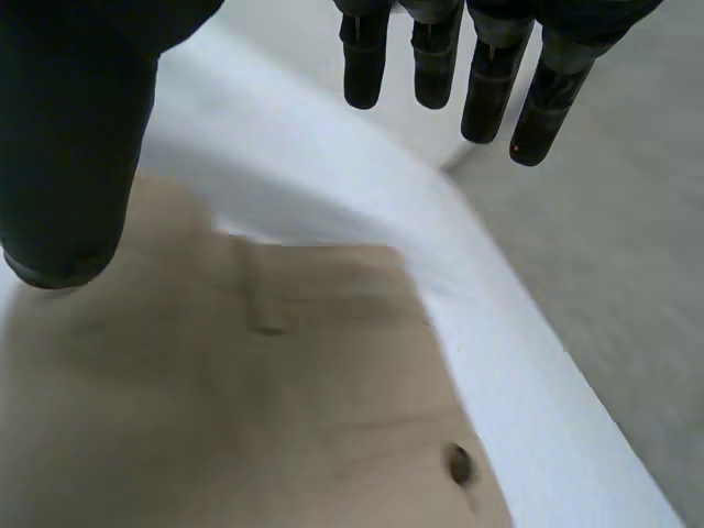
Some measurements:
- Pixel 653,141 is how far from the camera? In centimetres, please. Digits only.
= 66.9
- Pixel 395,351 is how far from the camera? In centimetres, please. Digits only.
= 32.8
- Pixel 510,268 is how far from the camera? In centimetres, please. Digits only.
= 73.2
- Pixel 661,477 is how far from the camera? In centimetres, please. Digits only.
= 54.0
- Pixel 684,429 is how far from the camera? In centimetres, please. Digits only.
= 53.8
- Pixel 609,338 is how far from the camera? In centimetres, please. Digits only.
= 63.3
